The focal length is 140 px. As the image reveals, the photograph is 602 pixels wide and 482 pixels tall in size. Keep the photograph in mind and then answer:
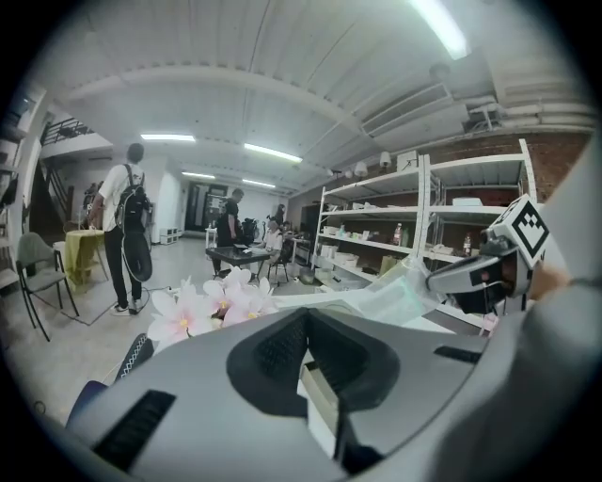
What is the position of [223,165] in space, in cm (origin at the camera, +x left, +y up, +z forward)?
(257.0, 243.4, 395.0)

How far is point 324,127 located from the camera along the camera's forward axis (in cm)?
207.2

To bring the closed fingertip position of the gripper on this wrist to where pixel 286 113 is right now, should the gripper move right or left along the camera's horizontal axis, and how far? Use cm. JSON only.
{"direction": "left", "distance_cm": 27.0}

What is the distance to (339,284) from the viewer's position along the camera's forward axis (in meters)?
1.938

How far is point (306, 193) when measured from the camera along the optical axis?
16.260 feet

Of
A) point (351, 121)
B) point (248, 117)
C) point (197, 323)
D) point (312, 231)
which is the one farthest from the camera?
point (312, 231)

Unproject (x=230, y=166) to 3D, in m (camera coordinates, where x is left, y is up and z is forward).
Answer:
(2.324, 2.401, 4.017)

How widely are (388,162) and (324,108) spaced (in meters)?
1.117

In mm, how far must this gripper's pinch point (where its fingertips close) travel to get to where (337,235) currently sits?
2277

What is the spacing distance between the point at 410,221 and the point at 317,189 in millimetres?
3127

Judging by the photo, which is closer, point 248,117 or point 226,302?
point 226,302

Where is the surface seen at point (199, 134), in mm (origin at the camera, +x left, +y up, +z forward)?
(2221, 2294, 2243)

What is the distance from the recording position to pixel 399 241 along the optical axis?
1.375 m

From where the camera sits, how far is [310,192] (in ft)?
15.329

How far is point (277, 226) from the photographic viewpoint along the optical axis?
2.390 meters

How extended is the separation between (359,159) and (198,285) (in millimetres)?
3890

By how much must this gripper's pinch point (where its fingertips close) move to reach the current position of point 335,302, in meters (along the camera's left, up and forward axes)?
(-0.096, -0.146, 0.319)

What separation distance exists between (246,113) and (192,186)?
437.9cm

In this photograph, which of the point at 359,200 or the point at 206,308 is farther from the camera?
the point at 359,200

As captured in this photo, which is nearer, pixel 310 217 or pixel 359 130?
pixel 359 130

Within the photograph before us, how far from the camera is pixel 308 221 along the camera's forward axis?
385.1 centimetres

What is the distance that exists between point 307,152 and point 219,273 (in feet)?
9.830

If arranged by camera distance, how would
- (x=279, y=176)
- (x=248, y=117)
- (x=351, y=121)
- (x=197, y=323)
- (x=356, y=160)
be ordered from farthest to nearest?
(x=279, y=176) > (x=356, y=160) > (x=248, y=117) > (x=351, y=121) > (x=197, y=323)

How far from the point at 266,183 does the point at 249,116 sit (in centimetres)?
290.7

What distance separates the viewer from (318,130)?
7.120 ft

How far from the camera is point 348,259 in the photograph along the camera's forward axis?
2.085 m

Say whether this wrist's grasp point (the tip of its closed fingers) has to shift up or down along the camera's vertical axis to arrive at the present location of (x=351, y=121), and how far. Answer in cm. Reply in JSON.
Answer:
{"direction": "up", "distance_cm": 178.1}
